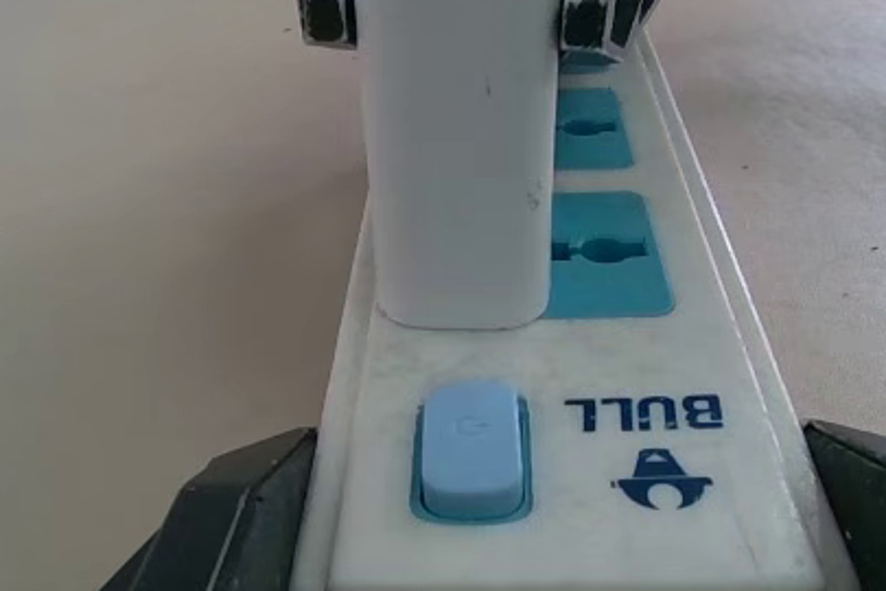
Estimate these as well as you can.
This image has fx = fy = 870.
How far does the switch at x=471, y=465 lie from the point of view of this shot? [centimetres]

9.4 cm

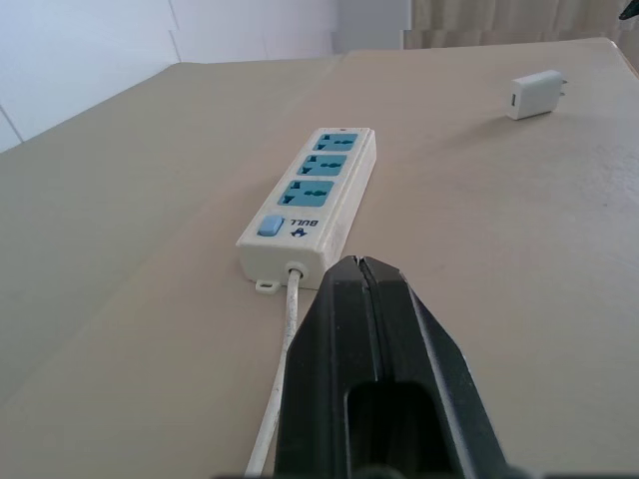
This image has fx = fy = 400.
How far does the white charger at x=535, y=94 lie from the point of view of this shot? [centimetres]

37.9 cm

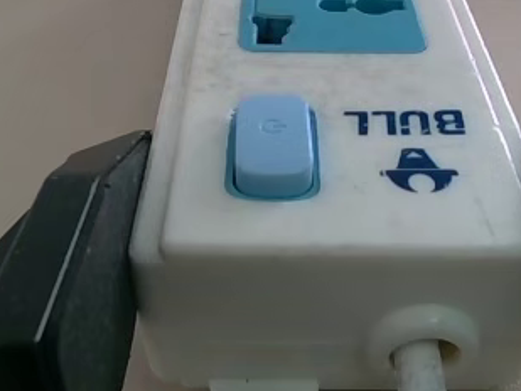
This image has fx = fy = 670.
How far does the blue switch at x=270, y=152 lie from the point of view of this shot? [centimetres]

9.1 cm

